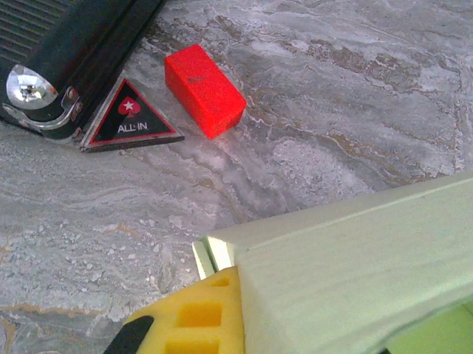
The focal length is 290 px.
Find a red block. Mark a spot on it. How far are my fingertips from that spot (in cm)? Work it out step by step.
Where the fingertips would meet: pixel (244, 286), depth ~ 9.3 cm
Red block: pixel (202, 88), depth ~ 19.8 cm
Forward = object depth - fingertip depth = 19.8 - 9.3 = 10.5 cm
Right of the fingertips ~ -2.7 cm
Down from the fingertips ~ -9.6 cm
Straight-line distance = sqrt(forward**2 + right**2 + down**2) = sqrt(10.5**2 + (-2.7)**2 + (-9.6)**2) = 14.5 cm
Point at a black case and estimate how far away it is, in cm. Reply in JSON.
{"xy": [76, 43], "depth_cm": 15.7}
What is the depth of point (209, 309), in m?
0.071
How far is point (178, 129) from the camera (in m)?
0.216
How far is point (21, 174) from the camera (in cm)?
18.5
